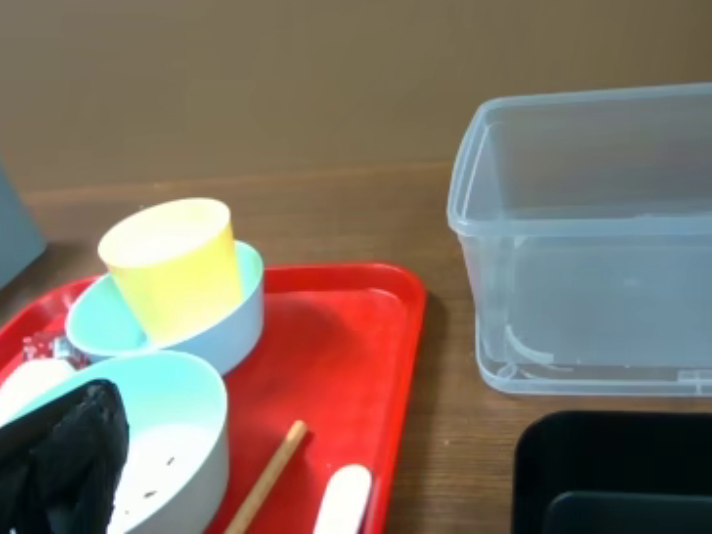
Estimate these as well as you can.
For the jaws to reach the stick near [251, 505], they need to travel three inches left, seven inches down and five inches forward.
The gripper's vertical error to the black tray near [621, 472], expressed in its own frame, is six inches down.
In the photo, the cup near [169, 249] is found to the left of the gripper.
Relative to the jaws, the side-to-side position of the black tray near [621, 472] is three inches right.
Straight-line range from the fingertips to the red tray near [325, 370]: twelve inches.
